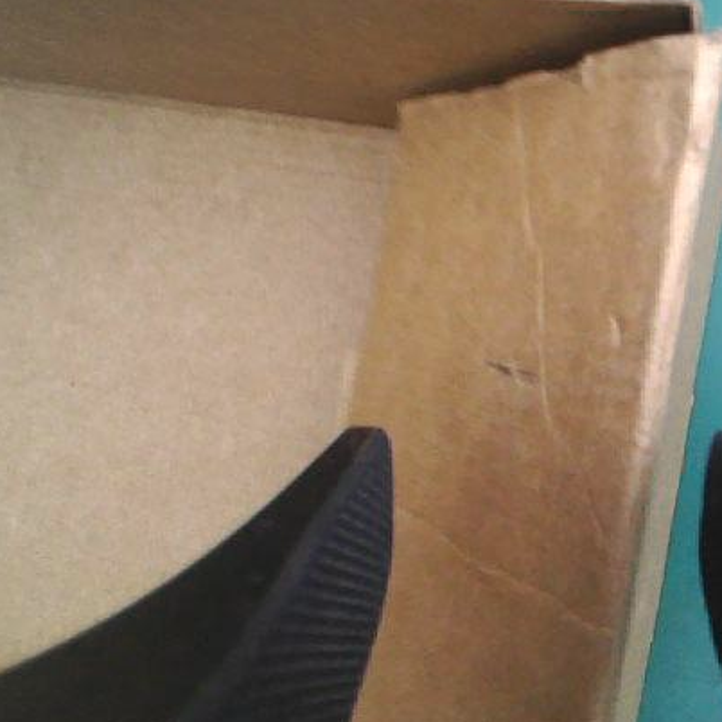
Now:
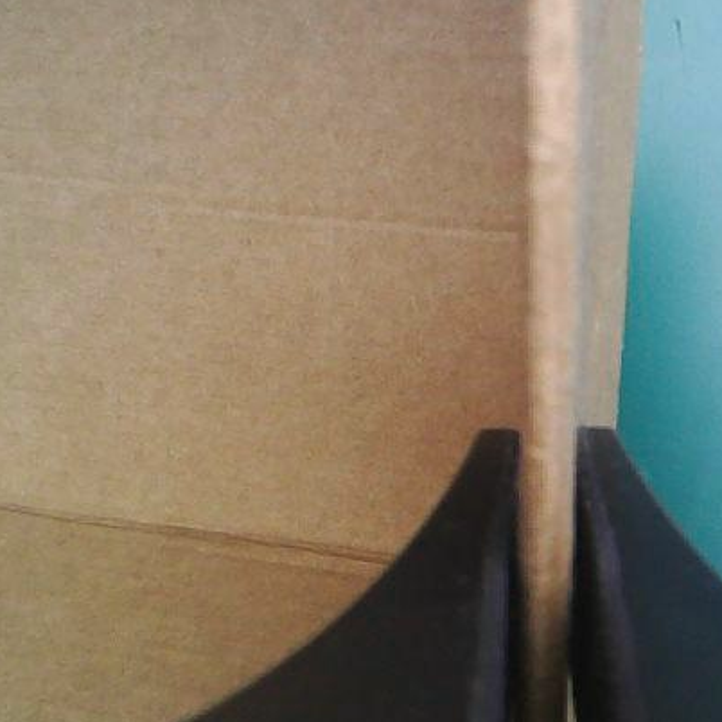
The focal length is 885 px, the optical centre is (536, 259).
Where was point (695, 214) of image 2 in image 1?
out of view
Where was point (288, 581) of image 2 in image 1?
out of view
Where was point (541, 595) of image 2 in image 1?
moved
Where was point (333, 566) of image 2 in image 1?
out of view
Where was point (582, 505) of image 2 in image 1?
on the gripper
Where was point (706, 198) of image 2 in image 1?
out of view
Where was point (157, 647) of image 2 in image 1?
out of view
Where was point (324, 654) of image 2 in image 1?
on the gripper
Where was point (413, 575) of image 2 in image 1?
on the gripper
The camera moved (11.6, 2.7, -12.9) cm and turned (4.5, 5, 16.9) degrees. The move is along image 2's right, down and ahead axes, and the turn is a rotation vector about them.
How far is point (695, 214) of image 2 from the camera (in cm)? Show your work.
Match in image 1: out of view, so can't triangulate
Depth by eye ≈ 33.4 cm
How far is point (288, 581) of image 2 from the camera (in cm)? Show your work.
Match in image 1: out of view, so can't triangulate
Depth by eye ≈ 19.3 cm
